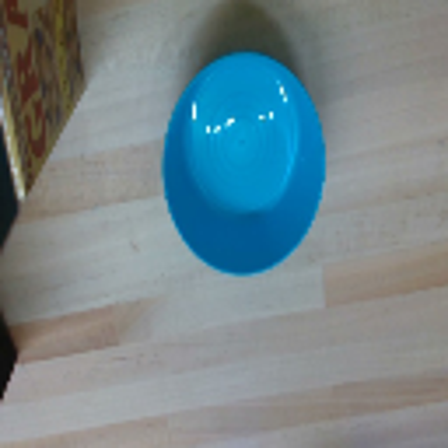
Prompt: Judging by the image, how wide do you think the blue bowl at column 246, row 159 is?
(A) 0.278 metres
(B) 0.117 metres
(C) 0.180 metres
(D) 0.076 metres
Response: B

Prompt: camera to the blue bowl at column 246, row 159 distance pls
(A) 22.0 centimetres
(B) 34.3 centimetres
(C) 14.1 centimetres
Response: B

